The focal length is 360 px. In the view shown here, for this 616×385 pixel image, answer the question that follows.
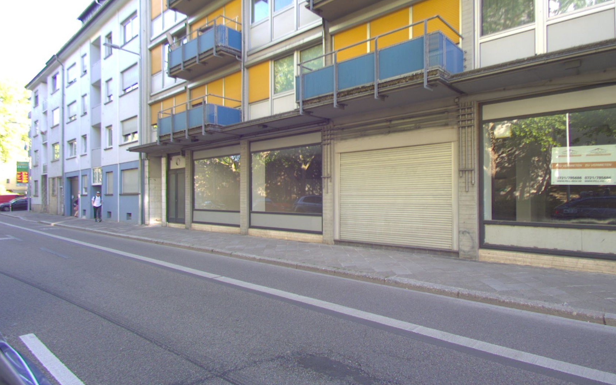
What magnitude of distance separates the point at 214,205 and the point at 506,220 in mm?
12508

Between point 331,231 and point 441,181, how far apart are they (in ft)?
11.4

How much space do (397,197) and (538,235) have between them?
315 cm

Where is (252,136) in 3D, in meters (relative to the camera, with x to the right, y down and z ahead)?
(-1.91, -1.91, 12.69)

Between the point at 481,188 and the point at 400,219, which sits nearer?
the point at 481,188

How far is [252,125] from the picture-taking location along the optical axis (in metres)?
11.4

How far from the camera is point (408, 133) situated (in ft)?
29.1

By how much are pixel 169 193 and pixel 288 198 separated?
6.22 m

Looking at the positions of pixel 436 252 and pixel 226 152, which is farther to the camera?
pixel 226 152

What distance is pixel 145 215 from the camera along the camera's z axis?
61.6 feet

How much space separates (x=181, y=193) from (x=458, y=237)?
12.3 m

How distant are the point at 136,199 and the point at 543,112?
61.8 ft

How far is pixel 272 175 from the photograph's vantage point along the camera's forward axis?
19.4 m

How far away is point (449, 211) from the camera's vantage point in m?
8.22

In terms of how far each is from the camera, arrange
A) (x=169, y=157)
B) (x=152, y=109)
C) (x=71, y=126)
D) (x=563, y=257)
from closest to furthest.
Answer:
1. (x=563, y=257)
2. (x=169, y=157)
3. (x=152, y=109)
4. (x=71, y=126)

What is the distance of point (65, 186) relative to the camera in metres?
29.2

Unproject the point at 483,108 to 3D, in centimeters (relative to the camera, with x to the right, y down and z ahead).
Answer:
(375, -175, 765)

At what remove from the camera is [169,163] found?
17.4m

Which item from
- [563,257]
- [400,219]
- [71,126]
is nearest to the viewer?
[563,257]

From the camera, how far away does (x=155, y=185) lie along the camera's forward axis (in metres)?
18.9

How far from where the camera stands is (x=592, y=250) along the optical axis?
6456mm

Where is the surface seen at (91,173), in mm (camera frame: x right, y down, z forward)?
(-14693, -1287, 24984)

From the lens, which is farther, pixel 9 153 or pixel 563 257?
pixel 9 153
